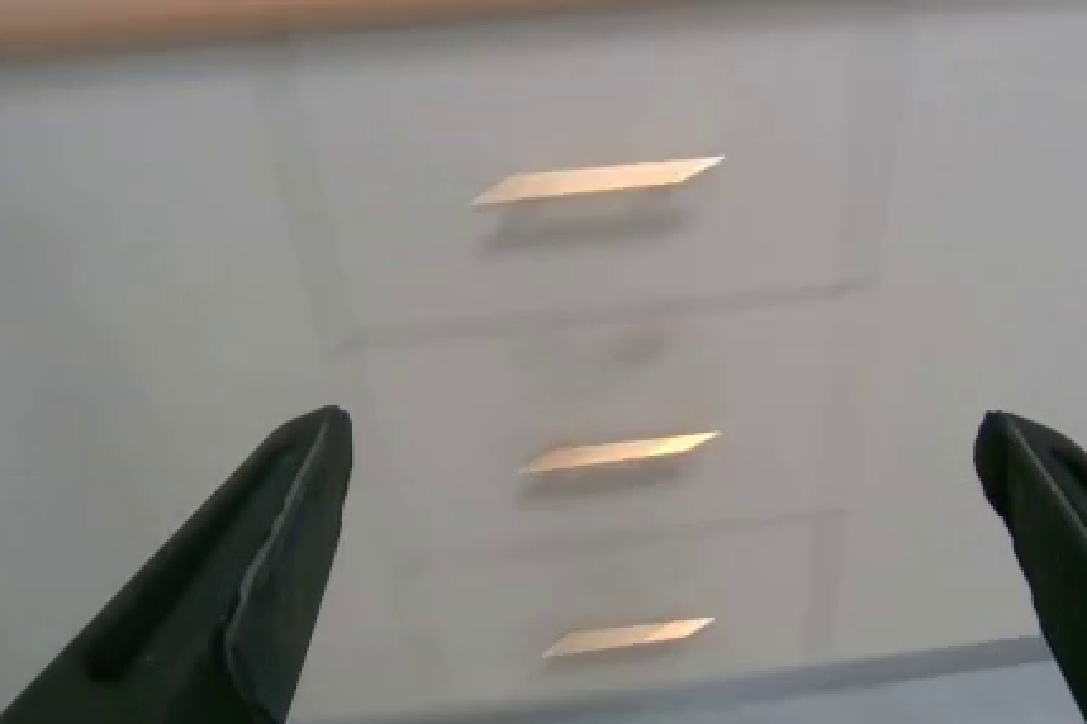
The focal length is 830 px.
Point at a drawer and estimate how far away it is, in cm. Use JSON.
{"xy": [452, 110], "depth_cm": 54.3}
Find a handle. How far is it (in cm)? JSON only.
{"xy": [644, 175], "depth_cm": 58.2}
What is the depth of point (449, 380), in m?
0.661
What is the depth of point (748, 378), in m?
0.696
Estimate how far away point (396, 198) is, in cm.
57.2
